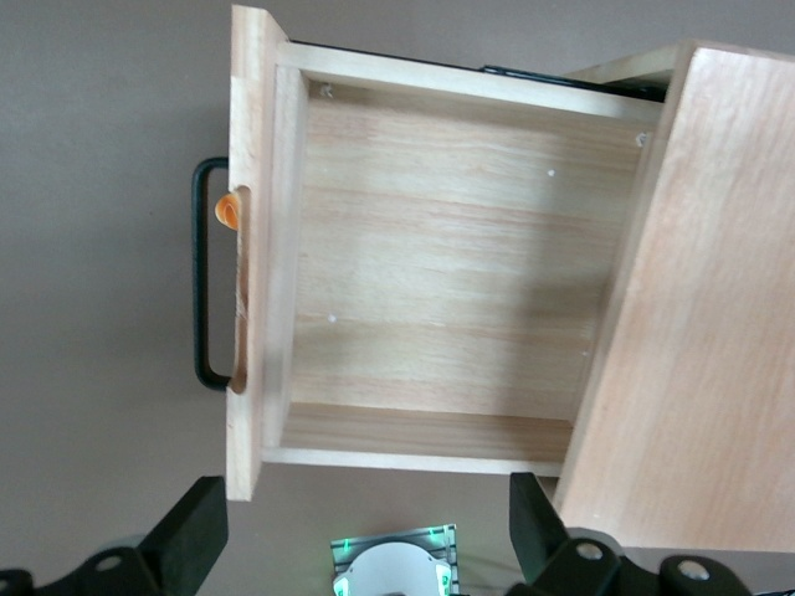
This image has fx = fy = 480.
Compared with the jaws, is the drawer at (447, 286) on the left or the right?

Right

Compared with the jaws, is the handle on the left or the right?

Left

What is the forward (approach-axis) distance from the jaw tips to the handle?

Approx. 18.6 cm

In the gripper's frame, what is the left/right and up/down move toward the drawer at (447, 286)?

Right by 5.3 cm, then up by 2.7 cm

